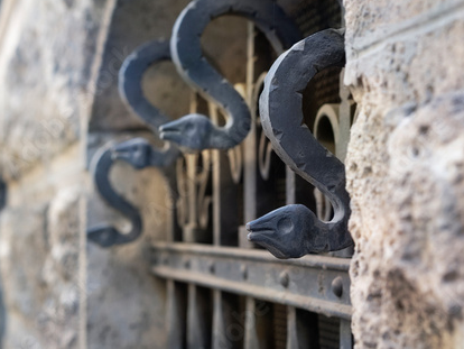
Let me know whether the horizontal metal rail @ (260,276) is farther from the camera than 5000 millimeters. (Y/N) N
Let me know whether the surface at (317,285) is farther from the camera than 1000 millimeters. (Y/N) Y
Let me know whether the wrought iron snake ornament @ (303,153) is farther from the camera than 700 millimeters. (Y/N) Y
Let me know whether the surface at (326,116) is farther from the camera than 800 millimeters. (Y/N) Y
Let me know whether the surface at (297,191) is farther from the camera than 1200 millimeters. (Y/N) Y
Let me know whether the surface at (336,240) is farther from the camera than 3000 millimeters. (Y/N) N
